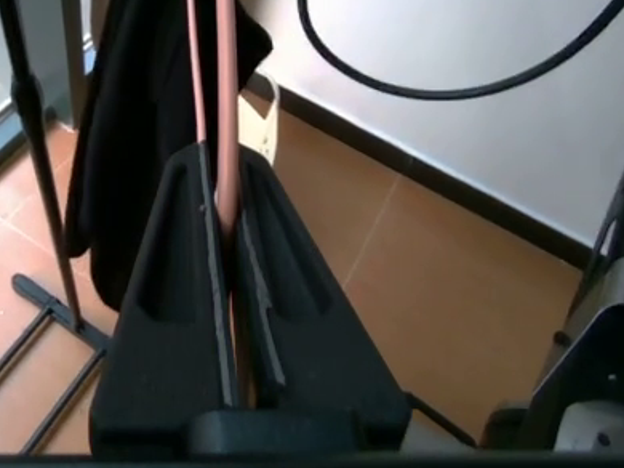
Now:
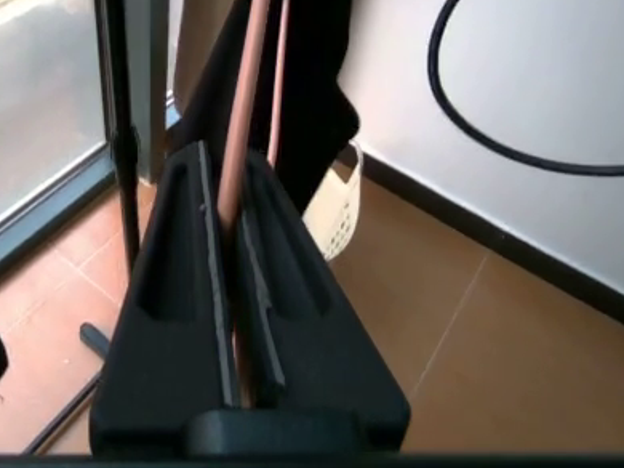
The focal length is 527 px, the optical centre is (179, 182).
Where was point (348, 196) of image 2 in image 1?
[266, 131]
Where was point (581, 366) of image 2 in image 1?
[478, 275]
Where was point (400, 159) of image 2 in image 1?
[319, 93]
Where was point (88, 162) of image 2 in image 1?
[9, 110]
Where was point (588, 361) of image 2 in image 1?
[484, 270]
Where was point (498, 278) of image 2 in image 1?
[409, 201]
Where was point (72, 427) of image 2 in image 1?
[13, 372]
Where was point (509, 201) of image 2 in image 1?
[418, 129]
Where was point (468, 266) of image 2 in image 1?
[382, 193]
